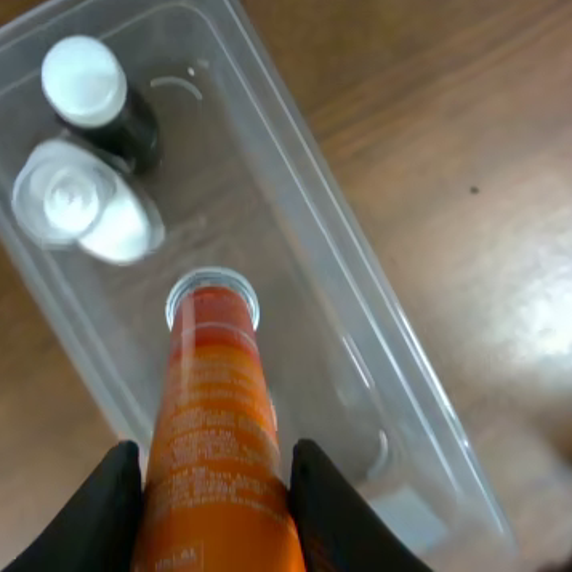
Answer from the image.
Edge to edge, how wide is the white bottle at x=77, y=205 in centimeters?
Approx. 3.6 cm.

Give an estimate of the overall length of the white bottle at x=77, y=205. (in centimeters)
Approx. 5.9 cm.

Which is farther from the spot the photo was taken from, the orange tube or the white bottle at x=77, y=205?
The white bottle.

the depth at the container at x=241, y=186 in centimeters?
Approx. 31.8 cm.

